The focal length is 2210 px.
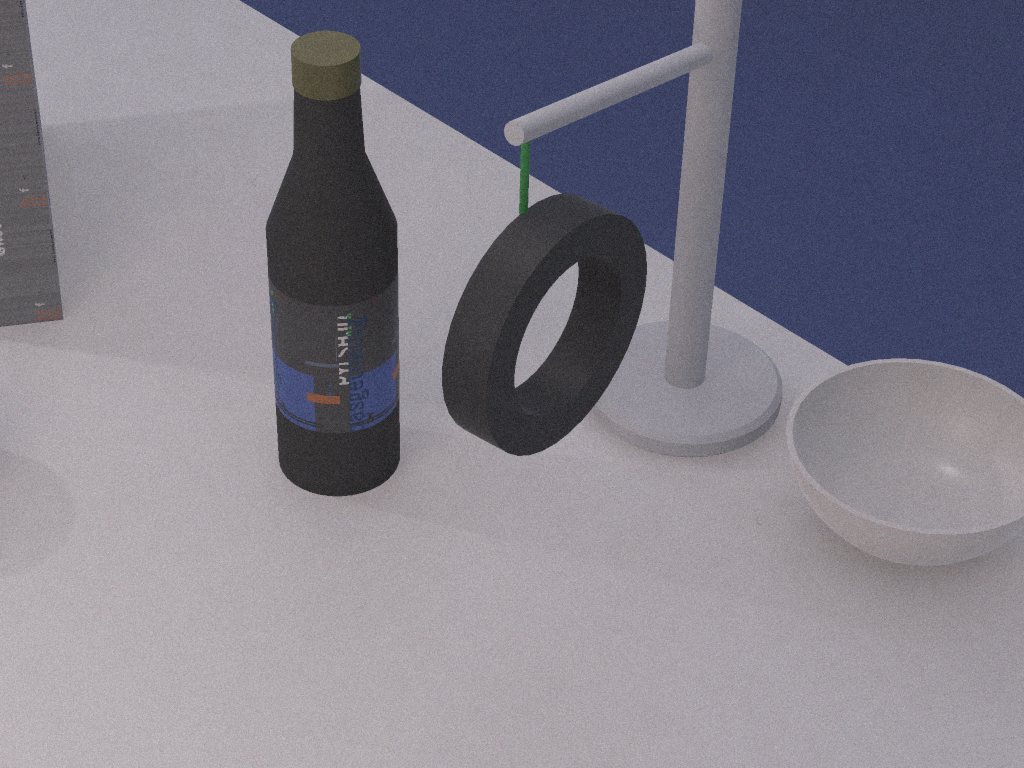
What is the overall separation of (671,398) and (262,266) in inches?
9.92

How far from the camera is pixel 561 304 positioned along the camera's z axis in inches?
47.21

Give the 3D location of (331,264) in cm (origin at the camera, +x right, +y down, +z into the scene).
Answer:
(-8.0, -5.3, 98.7)

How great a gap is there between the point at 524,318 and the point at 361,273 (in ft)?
0.34

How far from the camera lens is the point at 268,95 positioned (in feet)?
4.46

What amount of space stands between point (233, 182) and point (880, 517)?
0.44 metres

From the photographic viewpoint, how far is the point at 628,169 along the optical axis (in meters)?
2.71

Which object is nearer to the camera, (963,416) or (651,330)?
(963,416)

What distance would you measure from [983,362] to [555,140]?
2.083ft

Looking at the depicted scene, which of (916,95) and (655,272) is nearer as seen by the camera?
(655,272)

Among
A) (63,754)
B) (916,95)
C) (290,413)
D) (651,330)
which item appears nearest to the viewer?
(63,754)

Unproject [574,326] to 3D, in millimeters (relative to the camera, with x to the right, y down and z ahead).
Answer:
(28, -26, 1003)

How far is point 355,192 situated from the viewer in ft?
3.22

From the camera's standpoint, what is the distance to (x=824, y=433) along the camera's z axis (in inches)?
42.51

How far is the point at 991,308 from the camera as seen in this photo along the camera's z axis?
2506mm

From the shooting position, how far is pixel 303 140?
968 mm

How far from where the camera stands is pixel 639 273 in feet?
3.24
